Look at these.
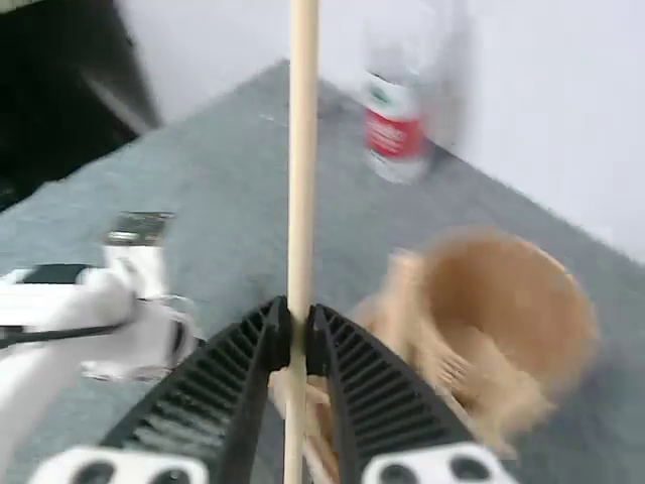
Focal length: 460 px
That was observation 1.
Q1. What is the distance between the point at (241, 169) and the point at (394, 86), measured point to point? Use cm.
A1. 21.2 centimetres

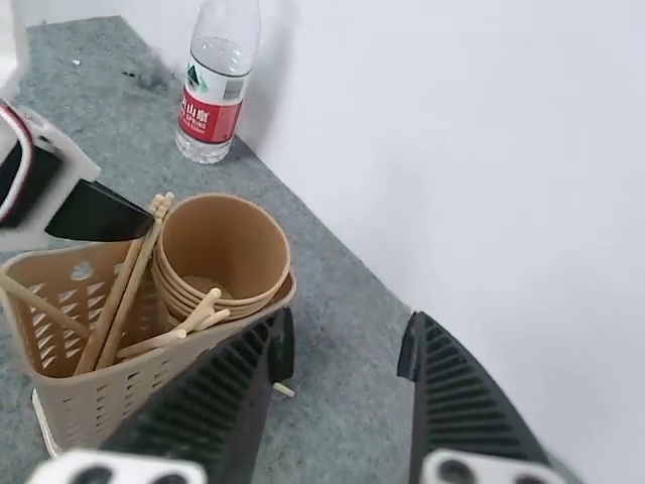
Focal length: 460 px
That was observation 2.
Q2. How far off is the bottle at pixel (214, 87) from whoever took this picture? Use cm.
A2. 45.3 centimetres

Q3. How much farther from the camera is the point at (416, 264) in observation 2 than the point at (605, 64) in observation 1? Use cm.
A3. 15.4 centimetres

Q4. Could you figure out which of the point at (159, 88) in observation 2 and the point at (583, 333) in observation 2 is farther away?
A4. the point at (159, 88) in observation 2

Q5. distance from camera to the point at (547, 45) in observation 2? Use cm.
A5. 34.1 centimetres

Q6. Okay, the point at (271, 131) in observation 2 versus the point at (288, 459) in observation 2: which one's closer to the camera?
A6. the point at (288, 459) in observation 2

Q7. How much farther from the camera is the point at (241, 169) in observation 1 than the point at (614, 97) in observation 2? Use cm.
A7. 21.1 centimetres

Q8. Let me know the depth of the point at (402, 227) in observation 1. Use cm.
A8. 46.1 centimetres

